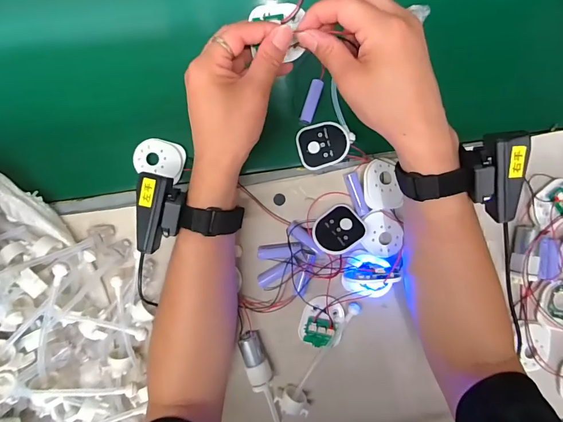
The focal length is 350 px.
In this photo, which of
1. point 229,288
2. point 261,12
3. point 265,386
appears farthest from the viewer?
point 265,386

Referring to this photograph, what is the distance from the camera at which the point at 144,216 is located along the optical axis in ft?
1.000

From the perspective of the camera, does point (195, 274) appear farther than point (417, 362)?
No

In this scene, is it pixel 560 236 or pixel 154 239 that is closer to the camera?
pixel 154 239

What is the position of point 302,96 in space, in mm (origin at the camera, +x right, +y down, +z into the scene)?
(25, -133, 399)

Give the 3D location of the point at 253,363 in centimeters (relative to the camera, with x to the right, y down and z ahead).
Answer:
(-3.1, 17.0, 38.7)

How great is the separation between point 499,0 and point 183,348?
787 mm

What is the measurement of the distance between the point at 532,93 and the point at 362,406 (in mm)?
635

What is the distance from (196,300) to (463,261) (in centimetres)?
24.6

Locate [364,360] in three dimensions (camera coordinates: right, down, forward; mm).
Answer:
(101, 182, 421)

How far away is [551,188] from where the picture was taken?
39.3cm

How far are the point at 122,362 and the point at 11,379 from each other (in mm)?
98

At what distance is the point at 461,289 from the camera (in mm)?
315

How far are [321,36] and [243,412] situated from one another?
0.420 m

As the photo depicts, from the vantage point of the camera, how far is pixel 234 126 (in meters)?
0.287

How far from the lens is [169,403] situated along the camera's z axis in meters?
0.319

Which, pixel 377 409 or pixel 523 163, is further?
pixel 377 409

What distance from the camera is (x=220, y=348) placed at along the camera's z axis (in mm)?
346

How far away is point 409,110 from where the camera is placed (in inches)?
10.37

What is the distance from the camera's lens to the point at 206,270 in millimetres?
329

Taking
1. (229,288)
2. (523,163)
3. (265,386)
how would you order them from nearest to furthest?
(523,163), (229,288), (265,386)

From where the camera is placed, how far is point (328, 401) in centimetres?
41.3

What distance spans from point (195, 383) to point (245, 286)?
112 millimetres
